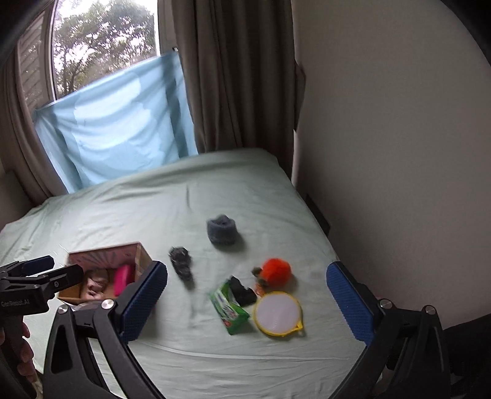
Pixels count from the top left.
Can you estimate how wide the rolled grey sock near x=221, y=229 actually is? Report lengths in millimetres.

Just about 87 mm.

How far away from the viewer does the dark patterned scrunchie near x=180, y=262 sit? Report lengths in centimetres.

Maybe 47.3 cm.

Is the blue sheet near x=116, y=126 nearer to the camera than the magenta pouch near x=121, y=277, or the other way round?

The magenta pouch sits closer.

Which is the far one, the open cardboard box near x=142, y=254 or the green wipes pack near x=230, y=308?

the open cardboard box

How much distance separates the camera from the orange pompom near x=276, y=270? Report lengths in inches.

It's about 16.1 in away.

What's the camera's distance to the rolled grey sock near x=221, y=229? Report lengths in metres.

It's about 0.505 m away.

